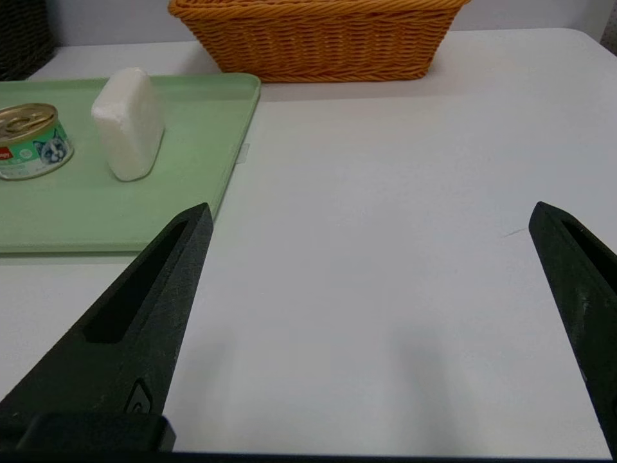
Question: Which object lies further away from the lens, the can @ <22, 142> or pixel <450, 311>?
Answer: The can @ <22, 142>.

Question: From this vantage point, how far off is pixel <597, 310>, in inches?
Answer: 3.2 in.

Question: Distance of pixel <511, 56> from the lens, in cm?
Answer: 47.6 cm.

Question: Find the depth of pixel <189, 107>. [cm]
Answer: 42.8 cm.

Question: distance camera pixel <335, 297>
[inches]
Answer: 9.3 in.

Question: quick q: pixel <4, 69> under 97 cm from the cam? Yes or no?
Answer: Yes.

